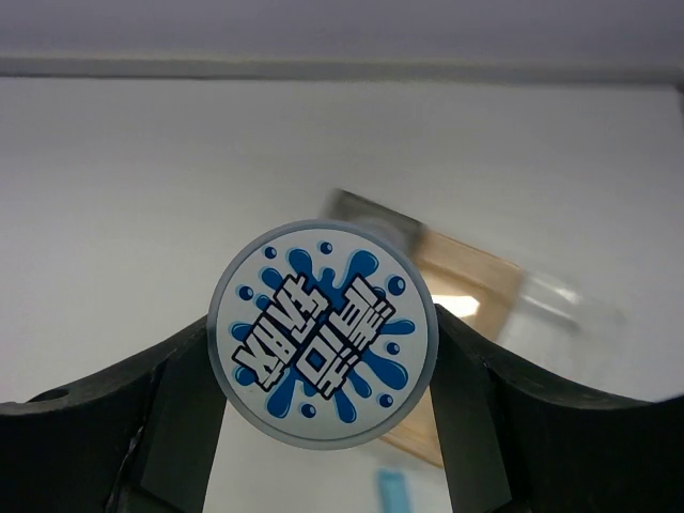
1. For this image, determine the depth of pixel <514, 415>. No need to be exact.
The depth of pixel <514, 415> is 3 inches.
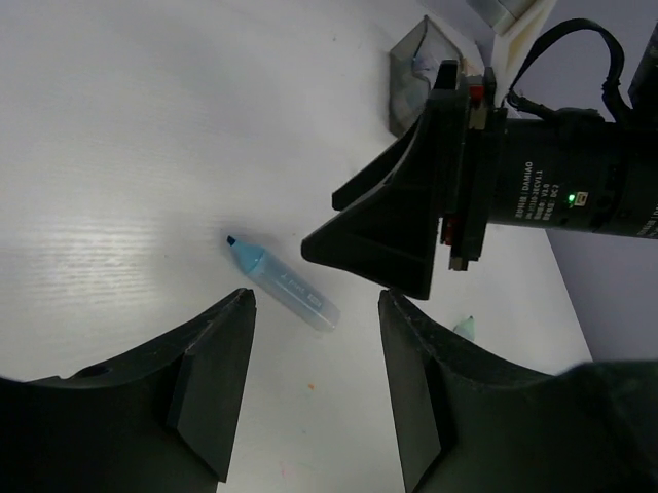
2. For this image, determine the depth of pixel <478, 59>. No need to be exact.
The depth of pixel <478, 59> is 31 inches.
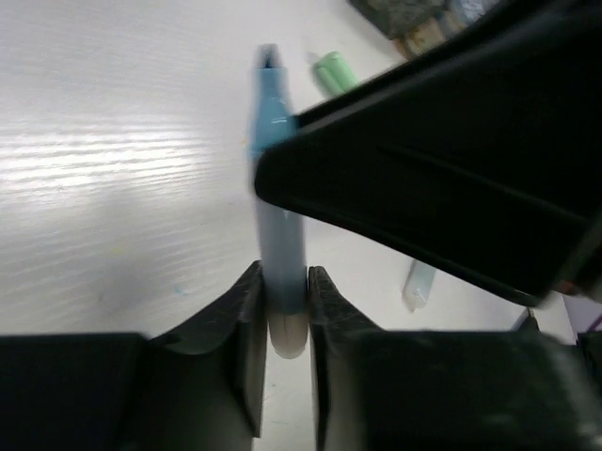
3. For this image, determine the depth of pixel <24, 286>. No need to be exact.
The depth of pixel <24, 286> is 5 inches.
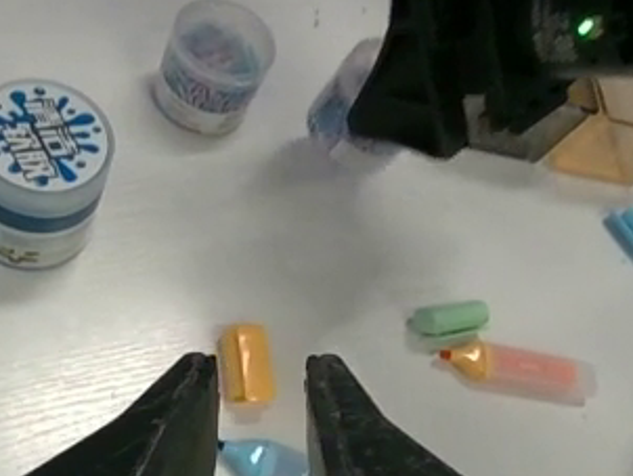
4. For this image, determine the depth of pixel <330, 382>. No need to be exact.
The depth of pixel <330, 382> is 5 inches.
